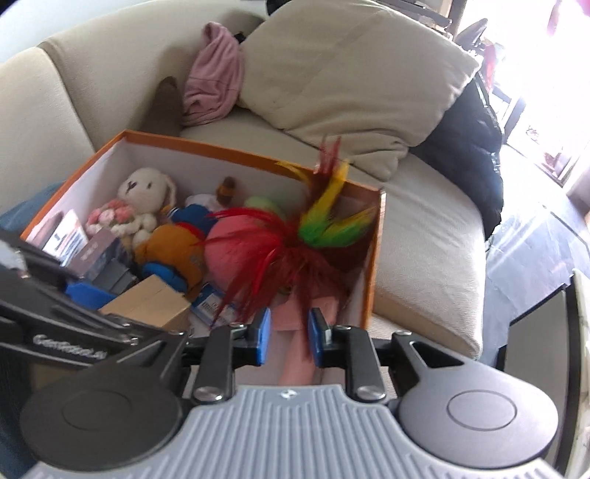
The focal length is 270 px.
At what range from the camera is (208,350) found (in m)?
0.077

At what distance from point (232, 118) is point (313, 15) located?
296mm

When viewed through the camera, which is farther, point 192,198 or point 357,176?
point 357,176

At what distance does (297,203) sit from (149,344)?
0.218 metres

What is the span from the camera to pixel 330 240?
232 millimetres

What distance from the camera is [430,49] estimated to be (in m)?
0.381

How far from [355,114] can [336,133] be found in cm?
4.8

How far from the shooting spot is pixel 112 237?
20.9 centimetres

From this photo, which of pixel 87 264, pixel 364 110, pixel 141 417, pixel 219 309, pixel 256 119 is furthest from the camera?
pixel 256 119

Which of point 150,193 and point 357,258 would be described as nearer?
point 357,258

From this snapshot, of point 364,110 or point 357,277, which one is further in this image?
point 364,110

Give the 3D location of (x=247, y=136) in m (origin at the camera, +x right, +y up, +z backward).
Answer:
(-0.065, 0.206, -0.461)

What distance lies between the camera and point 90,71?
0.308m

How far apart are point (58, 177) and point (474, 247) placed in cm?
70.3

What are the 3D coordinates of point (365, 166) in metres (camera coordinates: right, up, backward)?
(0.131, 0.141, -0.423)

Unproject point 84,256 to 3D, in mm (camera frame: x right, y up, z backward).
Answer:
(-172, -3, -195)

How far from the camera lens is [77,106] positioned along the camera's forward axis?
31.5cm

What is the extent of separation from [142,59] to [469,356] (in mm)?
747

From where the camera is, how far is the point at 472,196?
468mm

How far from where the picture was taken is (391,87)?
15.70 inches

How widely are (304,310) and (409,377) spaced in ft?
0.557

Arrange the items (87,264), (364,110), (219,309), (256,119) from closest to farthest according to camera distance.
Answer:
(87,264), (219,309), (364,110), (256,119)

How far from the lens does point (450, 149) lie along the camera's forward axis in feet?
1.524
